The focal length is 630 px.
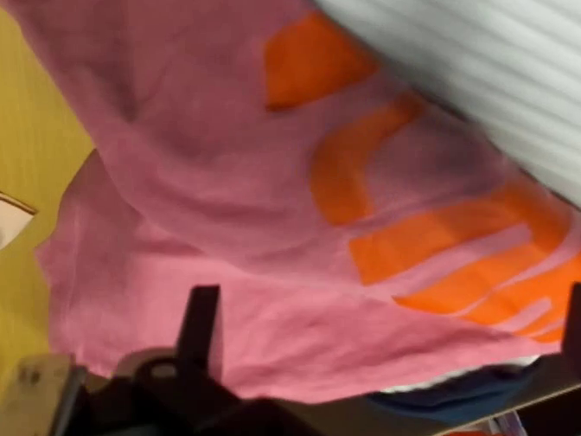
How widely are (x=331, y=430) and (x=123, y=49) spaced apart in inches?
10.58

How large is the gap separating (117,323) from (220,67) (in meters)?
0.099

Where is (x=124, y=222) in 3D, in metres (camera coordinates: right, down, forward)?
(-0.056, 0.002, 0.213)

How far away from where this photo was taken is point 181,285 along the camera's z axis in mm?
208

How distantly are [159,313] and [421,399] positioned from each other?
0.420 ft

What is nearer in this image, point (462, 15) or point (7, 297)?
point (462, 15)

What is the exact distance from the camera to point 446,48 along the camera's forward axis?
0.174 m

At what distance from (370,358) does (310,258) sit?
0.065 metres

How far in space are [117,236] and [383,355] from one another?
0.105 metres

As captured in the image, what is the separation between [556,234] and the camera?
196 mm

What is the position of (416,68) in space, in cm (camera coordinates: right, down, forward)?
(3.5, -4.1, 17.8)

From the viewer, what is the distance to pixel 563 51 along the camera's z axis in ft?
0.578

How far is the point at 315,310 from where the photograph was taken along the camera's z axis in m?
0.226

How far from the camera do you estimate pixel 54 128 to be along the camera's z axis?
48.7cm

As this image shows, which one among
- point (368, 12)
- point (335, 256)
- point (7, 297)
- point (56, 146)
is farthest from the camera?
point (7, 297)

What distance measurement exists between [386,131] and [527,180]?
0.053m

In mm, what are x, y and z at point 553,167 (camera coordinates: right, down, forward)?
(83, -16, 203)

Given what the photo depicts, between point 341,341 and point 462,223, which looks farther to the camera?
point 341,341

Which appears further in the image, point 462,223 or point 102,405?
point 462,223

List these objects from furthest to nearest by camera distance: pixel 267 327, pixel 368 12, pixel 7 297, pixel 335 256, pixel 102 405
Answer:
pixel 7 297
pixel 267 327
pixel 335 256
pixel 368 12
pixel 102 405

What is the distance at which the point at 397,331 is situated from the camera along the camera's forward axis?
0.229 m

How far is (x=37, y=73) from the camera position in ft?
1.498

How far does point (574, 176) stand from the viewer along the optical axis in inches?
8.09
